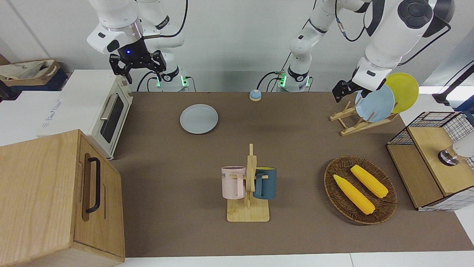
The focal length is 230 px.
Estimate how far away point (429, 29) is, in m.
0.545
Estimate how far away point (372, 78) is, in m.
0.584
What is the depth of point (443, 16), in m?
0.518
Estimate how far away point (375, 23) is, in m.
0.544
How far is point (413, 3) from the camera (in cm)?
47.1
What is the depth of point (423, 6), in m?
0.468
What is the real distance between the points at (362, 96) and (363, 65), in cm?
22.0
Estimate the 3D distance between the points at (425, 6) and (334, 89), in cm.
29.8
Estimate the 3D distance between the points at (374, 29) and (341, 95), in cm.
22.2
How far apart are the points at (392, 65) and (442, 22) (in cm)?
12.9
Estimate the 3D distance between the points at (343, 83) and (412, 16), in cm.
24.6
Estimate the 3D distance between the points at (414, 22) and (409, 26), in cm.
1.0
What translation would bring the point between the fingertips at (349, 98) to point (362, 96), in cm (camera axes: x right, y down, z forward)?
4.2, -0.4, -0.5
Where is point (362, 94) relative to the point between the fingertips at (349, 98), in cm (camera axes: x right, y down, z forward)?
4.1, -1.0, -0.7
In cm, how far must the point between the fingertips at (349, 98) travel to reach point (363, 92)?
4.6
